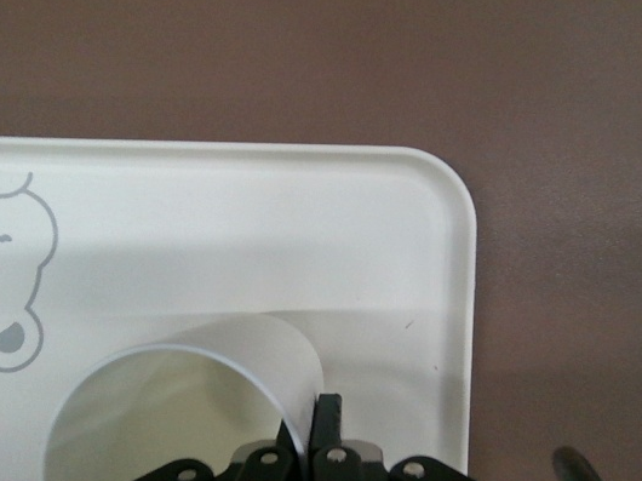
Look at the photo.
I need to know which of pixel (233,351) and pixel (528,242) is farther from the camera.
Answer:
Pixel (528,242)
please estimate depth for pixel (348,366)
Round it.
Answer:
About 20 cm
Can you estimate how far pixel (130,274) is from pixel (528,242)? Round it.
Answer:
About 18 cm
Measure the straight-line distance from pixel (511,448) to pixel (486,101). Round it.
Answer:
About 15 cm
